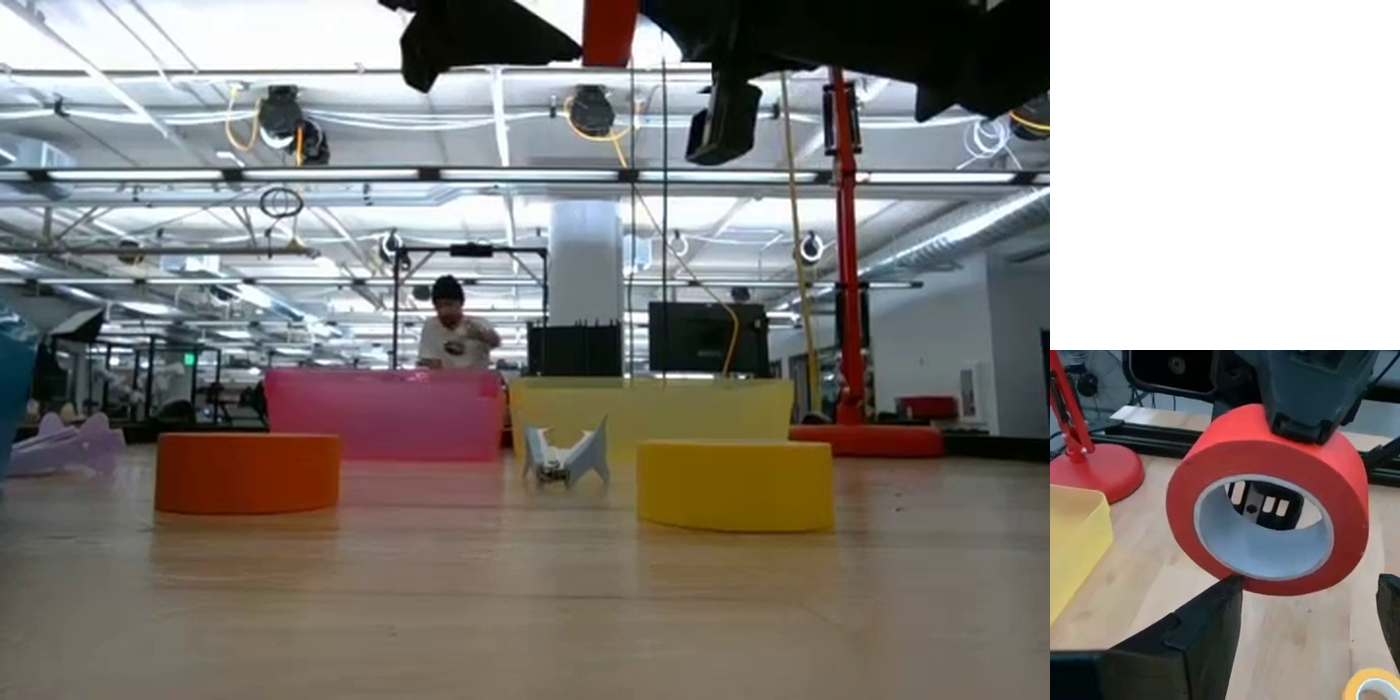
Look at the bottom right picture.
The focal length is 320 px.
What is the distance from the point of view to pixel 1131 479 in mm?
523

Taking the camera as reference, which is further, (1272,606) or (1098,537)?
(1098,537)

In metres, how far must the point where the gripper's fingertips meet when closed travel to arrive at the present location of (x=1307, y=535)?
0.02

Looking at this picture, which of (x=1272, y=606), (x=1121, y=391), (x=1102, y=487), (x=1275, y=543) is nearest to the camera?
(x=1275, y=543)

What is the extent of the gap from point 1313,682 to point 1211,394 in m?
0.27

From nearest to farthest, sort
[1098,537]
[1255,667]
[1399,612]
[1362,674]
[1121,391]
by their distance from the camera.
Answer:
[1399,612] < [1362,674] < [1255,667] < [1098,537] < [1121,391]

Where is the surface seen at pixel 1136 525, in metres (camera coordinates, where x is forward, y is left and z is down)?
(0.474, 0.123, 0.001)

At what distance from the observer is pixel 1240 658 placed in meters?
0.32

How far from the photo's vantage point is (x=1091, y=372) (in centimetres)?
239.9

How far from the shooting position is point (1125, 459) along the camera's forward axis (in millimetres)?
553

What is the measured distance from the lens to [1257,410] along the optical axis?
8.9 cm

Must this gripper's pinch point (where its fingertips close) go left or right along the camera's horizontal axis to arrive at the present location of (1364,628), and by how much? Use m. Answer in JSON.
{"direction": "right", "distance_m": 0.124}

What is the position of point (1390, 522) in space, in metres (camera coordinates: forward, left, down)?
(0.438, -0.246, -0.004)

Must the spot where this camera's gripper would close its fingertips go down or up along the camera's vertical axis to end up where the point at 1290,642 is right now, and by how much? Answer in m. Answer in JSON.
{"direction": "down", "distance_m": 0.104}

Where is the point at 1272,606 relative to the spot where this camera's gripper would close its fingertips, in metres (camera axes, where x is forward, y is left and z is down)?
(0.250, -0.026, 0.073)

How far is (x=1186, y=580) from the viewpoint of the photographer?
39.5 centimetres

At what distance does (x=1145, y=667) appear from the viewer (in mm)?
47

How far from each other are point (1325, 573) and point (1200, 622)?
4.4 centimetres

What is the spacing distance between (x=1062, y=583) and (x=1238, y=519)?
0.32m

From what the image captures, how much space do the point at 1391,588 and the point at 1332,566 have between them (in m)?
0.02

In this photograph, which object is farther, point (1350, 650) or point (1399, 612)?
point (1350, 650)

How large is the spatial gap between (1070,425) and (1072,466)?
0.07 metres

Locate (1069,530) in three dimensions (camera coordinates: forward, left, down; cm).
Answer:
(47.3, 21.1, 0.8)

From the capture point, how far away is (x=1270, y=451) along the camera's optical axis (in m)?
0.08

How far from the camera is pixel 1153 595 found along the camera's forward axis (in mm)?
383

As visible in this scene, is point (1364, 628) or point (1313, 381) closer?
point (1313, 381)
